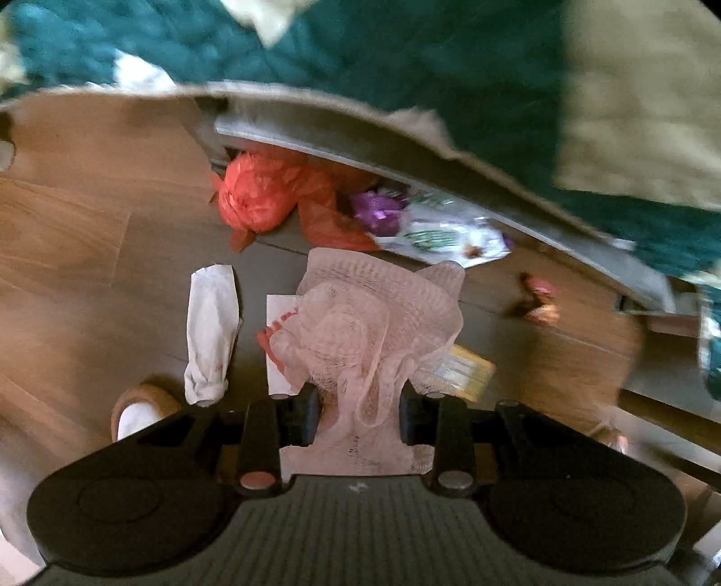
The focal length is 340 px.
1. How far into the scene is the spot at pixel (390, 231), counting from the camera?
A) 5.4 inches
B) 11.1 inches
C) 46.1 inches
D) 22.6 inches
B
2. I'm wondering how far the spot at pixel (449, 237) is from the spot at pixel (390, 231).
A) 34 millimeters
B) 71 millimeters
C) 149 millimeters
B
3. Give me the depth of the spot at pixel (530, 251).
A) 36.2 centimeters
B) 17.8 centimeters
A
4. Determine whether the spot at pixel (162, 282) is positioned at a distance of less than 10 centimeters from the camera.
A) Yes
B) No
B
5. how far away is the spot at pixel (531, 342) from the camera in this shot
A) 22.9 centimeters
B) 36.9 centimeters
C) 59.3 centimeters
B
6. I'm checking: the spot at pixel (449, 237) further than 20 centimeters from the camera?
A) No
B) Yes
B
